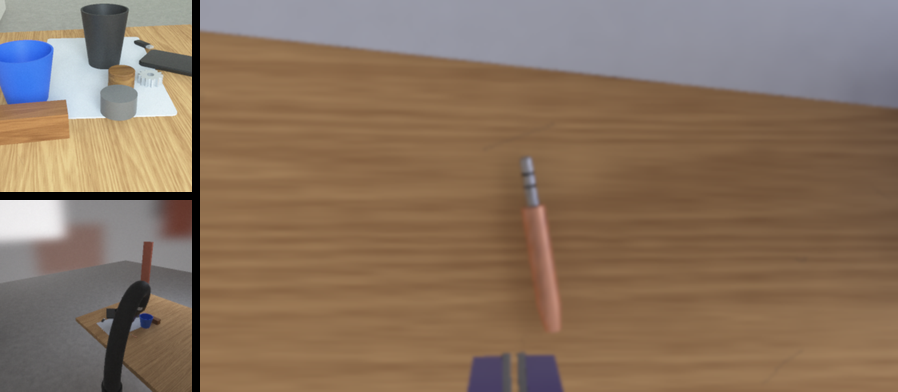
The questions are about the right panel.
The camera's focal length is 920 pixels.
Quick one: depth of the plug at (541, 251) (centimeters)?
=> Estimated at 25.4 cm.
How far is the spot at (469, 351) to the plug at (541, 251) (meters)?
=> approx 0.036 m
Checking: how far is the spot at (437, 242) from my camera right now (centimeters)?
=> That's 25.6 cm.
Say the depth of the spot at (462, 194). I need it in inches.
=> Close to 10.1 in.
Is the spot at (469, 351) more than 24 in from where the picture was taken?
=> No.
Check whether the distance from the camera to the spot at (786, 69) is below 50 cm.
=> Yes.
